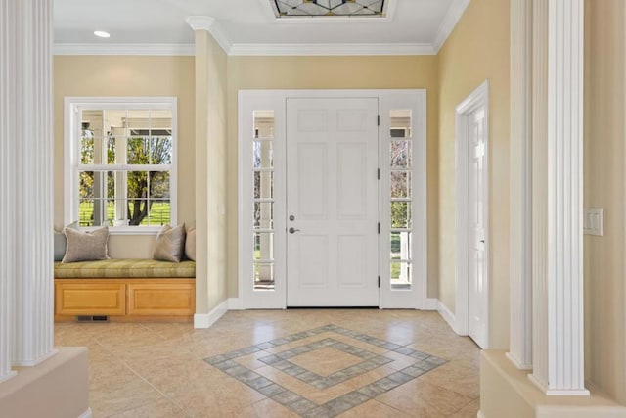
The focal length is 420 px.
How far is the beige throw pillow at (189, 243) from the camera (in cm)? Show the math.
Endpoints: (190, 225), (190, 260)
Actual span ≈ 37.9 cm
Span in the image = 260 − 225 = 35 px
Depth = focal length × actual span / span in the image = 420 × 37.9 / 35 = 454.8 cm
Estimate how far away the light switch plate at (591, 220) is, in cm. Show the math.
Endpoints: (593, 207), (593, 235)
Actual span ≈ 11.6 cm
Span in the image = 235 − 207 = 28 px
Depth = focal length × actual span / span in the image = 420 × 11.6 / 28 = 174.0 cm
